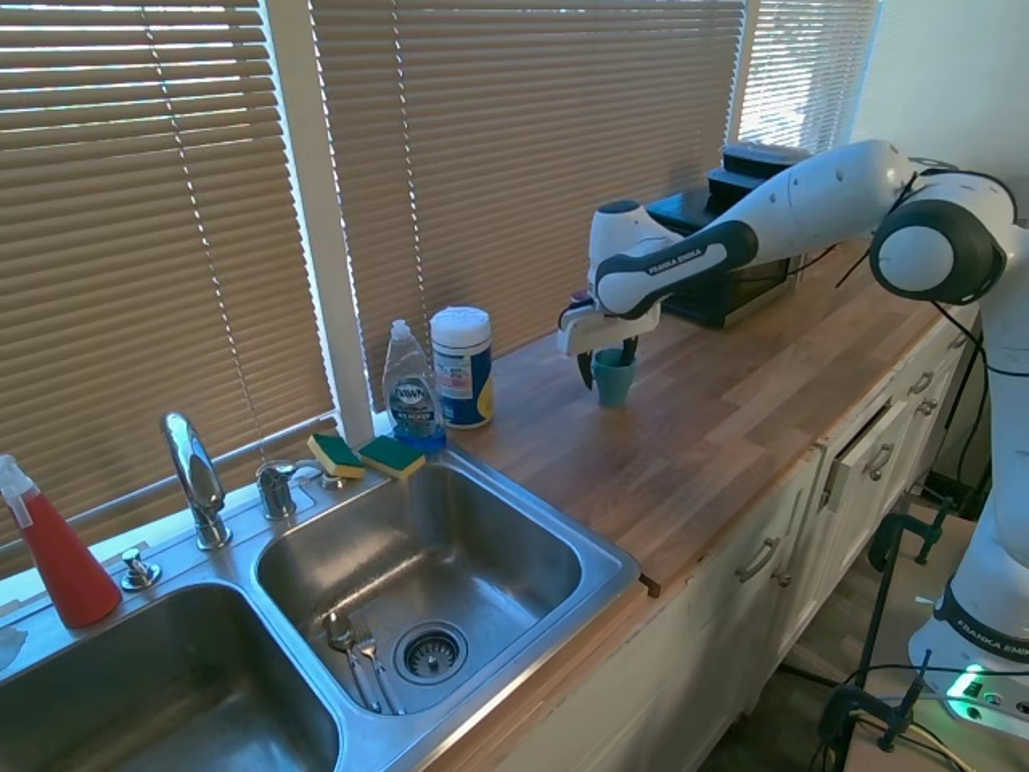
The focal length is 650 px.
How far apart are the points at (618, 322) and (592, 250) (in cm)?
15.3
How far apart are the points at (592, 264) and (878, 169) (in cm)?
44.8
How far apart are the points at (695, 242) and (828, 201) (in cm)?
16.1
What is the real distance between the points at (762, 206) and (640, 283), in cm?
18.8
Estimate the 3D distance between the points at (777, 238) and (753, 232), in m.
0.03
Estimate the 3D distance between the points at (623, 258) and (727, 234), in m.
0.17
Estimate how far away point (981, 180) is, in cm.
69.8
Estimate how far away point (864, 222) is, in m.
0.74
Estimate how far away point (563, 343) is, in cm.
111.8
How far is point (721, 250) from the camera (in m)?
0.83
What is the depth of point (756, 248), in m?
0.81
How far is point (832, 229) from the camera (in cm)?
76.3
